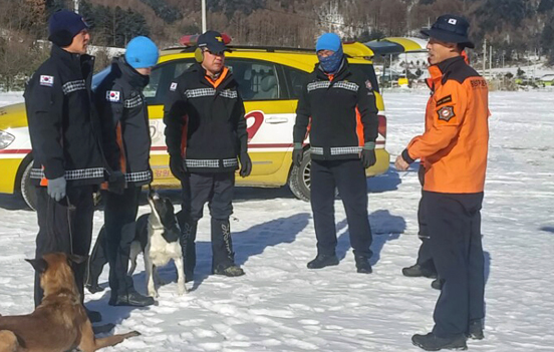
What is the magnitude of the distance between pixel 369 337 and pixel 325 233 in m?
1.93

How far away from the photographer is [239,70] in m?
9.26

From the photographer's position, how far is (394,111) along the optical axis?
27855 millimetres

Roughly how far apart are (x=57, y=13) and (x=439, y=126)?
2.36 m

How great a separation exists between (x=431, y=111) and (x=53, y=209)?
7.81 feet

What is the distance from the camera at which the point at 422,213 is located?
6350 mm

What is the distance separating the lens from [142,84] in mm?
5254

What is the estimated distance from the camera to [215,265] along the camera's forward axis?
624 cm

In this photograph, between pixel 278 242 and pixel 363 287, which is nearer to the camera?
pixel 363 287

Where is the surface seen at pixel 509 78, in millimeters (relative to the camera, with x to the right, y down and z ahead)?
(19972, -8363, 64920)

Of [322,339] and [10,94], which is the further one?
[10,94]

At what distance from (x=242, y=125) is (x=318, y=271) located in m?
1.41

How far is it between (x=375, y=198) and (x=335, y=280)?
421 centimetres

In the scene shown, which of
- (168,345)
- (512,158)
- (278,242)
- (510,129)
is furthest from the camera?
(510,129)

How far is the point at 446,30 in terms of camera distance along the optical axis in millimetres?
4542

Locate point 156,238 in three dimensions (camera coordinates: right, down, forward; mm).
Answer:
(-878, 452, 5421)

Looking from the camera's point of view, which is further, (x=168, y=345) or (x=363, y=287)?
(x=363, y=287)

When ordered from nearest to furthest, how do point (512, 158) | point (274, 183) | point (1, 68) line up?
1. point (274, 183)
2. point (512, 158)
3. point (1, 68)

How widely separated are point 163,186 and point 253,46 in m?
2.30

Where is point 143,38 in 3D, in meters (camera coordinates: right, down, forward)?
(-0.94, -0.97, 5.27)

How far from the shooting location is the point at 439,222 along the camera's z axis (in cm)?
458

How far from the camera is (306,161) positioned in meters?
9.39

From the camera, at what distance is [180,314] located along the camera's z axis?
5.13 m
